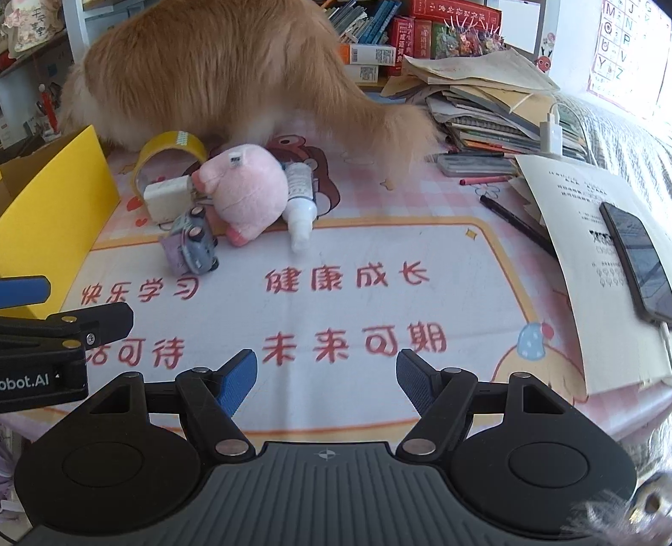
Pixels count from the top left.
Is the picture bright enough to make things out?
Yes, it's brightly lit, with strong light washing out the right side a little.

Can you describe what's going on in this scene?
A black gripper with blue pads reaches over a desk covered with a pink checked mat printed with red Chinese characters. A fluffy orange cat stands at the back, near a few small items such as a pink plush toy, a white bottle and a roll of tape. Books and stacked papers fill the back of the desk, and a phone lies on a sheet of paper at the right.

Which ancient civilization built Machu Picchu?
The Inca

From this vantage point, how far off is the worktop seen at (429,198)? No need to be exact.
Roughly 13in from the viewpoint.

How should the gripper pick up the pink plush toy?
Squeeze it gently around its round body.

